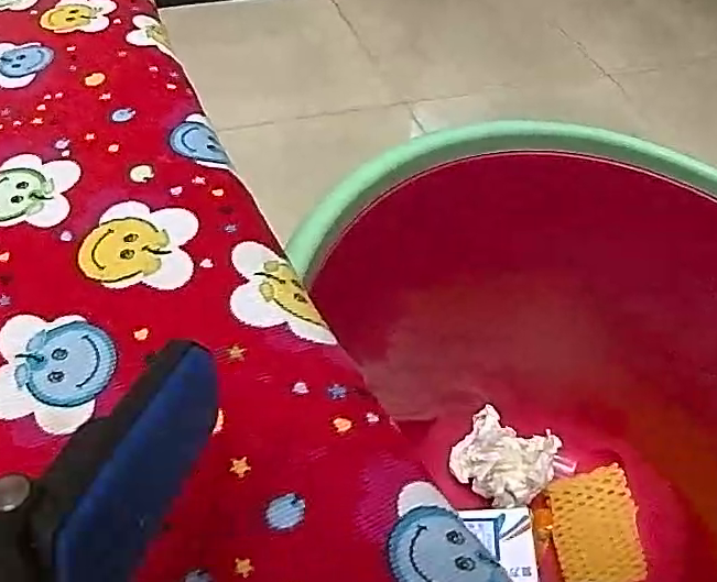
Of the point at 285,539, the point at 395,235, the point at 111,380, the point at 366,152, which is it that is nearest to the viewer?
the point at 285,539

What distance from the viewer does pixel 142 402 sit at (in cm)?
10.1

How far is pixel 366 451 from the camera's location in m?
0.16

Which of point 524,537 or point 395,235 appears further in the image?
point 524,537

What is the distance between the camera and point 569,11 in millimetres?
1558

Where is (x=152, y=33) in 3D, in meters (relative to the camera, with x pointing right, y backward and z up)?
(-0.099, -0.286, 0.112)

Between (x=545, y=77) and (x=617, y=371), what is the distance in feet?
3.61

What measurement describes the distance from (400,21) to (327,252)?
1.32m

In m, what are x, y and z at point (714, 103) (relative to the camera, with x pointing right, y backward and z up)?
(0.797, -1.331, 0.407)

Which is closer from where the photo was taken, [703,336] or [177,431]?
[177,431]

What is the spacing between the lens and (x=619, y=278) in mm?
331

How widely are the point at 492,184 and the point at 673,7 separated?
1.79m

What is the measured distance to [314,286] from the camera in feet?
0.81

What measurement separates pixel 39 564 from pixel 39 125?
205mm

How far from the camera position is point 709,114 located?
4.254 feet

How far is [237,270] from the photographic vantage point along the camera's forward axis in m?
0.20

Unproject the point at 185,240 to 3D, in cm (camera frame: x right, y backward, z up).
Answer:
(-5.3, -20.2, 1.4)

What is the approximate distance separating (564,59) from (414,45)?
0.34 meters

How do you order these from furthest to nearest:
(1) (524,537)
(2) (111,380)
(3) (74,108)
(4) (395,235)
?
1. (1) (524,537)
2. (4) (395,235)
3. (3) (74,108)
4. (2) (111,380)

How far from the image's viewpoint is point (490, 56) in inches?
53.81

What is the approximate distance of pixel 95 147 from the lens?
227mm

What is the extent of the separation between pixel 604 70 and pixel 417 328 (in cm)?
125.3

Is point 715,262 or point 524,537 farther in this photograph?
point 524,537
